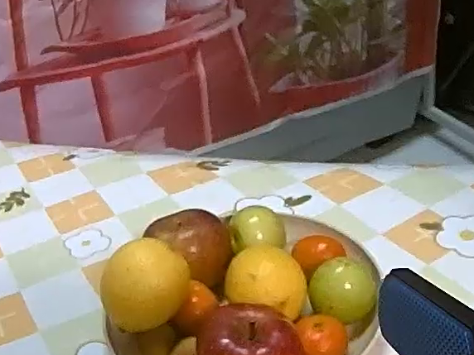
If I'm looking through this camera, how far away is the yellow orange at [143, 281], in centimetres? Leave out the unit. 37.4
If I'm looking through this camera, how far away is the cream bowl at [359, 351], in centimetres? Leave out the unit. 36.0
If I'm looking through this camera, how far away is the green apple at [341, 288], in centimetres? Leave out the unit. 38.4
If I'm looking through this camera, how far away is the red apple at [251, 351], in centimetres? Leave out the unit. 33.3
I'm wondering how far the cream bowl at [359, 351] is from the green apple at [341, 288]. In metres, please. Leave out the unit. 0.044
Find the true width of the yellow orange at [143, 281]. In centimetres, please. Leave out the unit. 6.3
